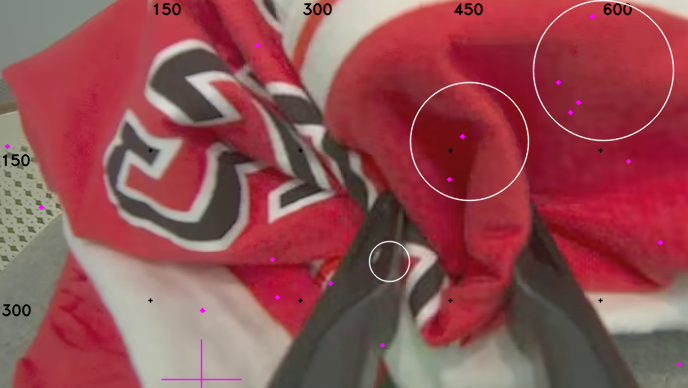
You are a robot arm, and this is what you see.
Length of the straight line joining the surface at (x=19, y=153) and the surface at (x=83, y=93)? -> approximately 18.9 inches
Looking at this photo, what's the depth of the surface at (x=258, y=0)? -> approximately 4.2 inches
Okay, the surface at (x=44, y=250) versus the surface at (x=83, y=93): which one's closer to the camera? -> the surface at (x=83, y=93)
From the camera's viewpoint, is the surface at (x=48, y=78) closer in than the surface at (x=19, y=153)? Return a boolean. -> true
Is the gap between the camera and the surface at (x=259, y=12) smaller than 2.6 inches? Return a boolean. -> false
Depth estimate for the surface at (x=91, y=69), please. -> approximately 5.6 inches
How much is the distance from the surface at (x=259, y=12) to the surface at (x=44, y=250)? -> approximately 4.5 inches
